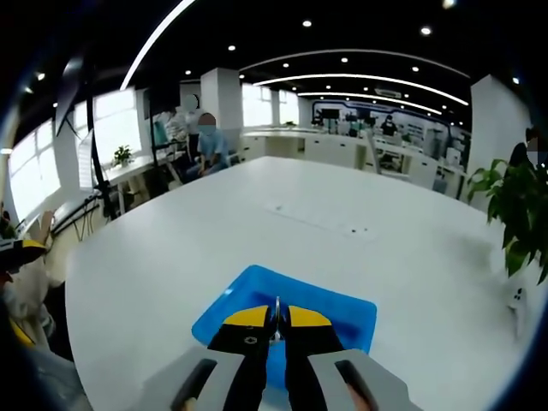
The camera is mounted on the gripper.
Compute the depth of point (x=255, y=300) in camera coordinates. Measure in cm. No need to be exact.
Point (x=255, y=300) appears at a camera distance of 23 cm.

what is distance between point (x=414, y=300) and point (x=354, y=208)
Measure in cm. No need to be exact.
In the real scene, point (x=414, y=300) and point (x=354, y=208) are separated by 31 cm, point to point.

Depth estimate for point (x=168, y=244), please. Measure in cm. No need to be exact.
Looking through the camera, point (x=168, y=244) is about 35 cm away.

How far away does point (x=235, y=75) sit from the point where this was shot (cm)? No need to be exact.
The camera's distance to point (x=235, y=75) comes out to 311 cm.

How much further away from here is point (x=354, y=208) than point (x=174, y=338) (cm)? No need to be exact.
Compared with point (x=174, y=338), point (x=354, y=208) is farther from the lens by 30 cm.

For this photo, is point (x=352, y=229) or point (x=414, y=300) closer to the camera?
When point (x=352, y=229) and point (x=414, y=300) are compared by distance to the camera, the closer is point (x=414, y=300).

